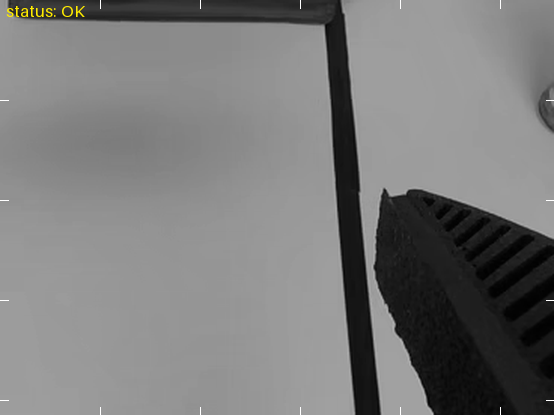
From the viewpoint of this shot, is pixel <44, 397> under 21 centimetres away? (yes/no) No
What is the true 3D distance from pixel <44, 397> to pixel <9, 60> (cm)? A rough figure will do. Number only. 28
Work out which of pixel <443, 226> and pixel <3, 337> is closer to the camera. pixel <443, 226>
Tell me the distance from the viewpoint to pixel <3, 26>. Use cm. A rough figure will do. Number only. 50
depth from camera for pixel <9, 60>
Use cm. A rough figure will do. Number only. 49
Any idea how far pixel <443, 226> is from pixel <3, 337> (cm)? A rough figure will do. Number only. 39
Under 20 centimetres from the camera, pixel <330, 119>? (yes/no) No
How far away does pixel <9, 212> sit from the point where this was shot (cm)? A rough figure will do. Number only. 44
